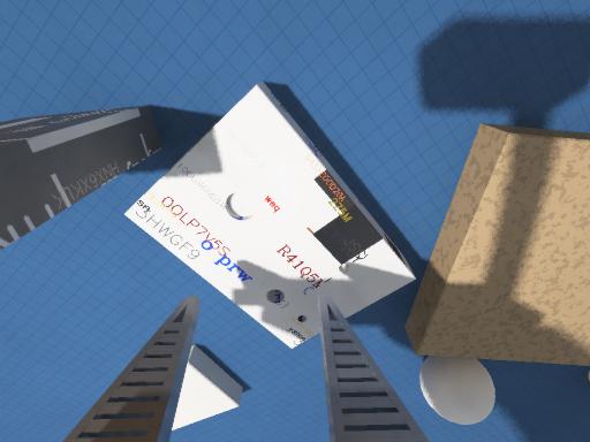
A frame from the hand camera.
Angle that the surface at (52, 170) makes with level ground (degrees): 90
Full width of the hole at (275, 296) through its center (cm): 1
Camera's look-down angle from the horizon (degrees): 62
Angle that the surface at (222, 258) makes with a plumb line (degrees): 90
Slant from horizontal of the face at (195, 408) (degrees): 0
